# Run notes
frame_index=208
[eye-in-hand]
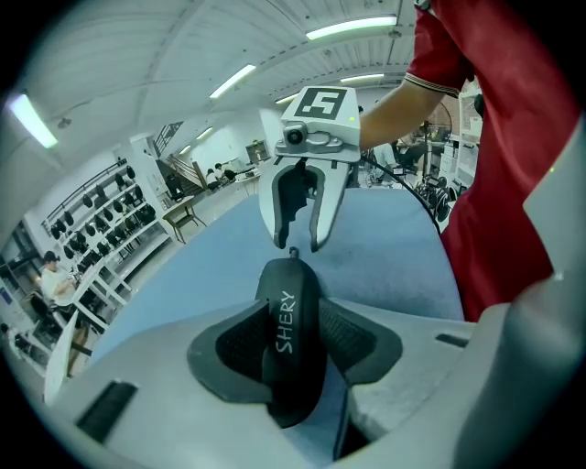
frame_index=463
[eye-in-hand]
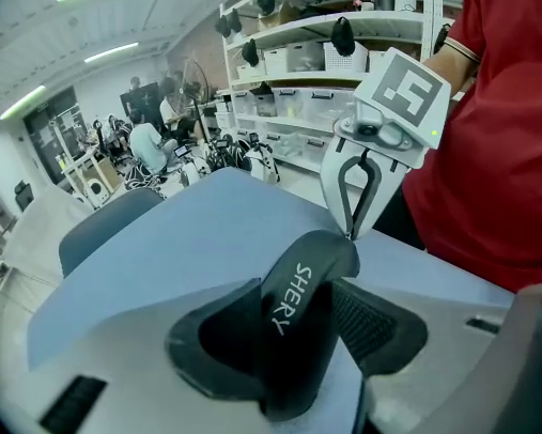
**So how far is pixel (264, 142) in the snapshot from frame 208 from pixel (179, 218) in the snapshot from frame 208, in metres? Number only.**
3.62

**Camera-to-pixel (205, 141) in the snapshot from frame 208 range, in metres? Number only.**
4.21

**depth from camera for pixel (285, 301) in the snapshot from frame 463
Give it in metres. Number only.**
0.10

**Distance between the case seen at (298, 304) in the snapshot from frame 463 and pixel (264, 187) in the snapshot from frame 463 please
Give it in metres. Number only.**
0.24

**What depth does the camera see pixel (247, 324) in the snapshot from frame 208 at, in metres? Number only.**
0.07

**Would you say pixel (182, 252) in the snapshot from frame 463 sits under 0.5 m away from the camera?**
yes

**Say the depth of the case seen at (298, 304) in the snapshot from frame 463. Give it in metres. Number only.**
0.10

